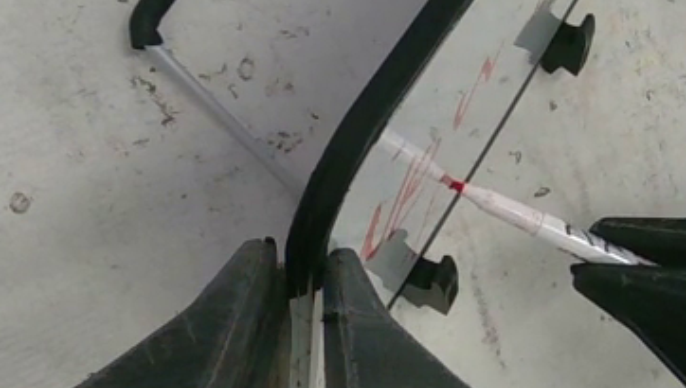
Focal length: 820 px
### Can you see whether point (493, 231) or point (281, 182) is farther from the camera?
Point (493, 231) sits farther back.

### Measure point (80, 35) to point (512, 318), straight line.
About 23.1cm apart.

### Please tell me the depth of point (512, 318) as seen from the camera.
It's about 38.8cm away.

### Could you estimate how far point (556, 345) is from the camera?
40.3cm, roughly.

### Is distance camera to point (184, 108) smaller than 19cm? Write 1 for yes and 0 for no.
0

